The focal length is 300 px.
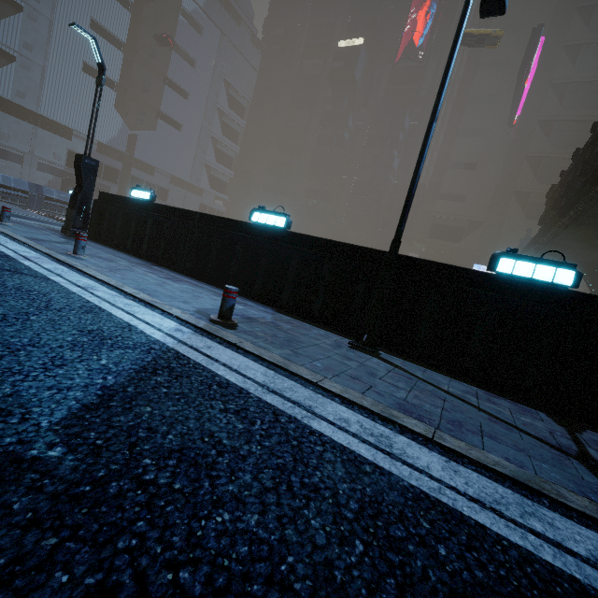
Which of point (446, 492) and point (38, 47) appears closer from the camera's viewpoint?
point (446, 492)

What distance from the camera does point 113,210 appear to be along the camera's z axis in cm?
1132

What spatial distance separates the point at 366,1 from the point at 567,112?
45659 millimetres

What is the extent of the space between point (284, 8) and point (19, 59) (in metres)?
62.3

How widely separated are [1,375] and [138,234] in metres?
9.63

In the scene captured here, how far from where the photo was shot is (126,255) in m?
10.3

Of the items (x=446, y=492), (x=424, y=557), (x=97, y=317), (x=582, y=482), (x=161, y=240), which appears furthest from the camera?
(x=161, y=240)

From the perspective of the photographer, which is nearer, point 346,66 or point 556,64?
point 556,64

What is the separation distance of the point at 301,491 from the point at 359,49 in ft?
259

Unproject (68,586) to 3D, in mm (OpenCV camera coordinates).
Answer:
(-774, 966, 1005)

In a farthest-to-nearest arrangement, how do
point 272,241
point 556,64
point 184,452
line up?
point 556,64, point 272,241, point 184,452

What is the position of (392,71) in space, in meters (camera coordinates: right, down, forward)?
(19.63, -47.56, 62.50)

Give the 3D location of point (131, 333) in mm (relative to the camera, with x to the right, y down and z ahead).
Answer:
(-1901, 387, 3389)

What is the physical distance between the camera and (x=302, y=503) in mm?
1623

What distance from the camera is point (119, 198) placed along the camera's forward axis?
1143 centimetres

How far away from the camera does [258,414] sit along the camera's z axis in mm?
2400

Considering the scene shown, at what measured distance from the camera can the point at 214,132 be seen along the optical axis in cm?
6550

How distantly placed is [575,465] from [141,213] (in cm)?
1208

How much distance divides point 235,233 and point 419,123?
6695 cm

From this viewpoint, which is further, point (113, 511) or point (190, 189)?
point (190, 189)

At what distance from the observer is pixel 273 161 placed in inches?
2886

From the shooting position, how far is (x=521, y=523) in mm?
1940

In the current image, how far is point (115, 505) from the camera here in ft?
4.36
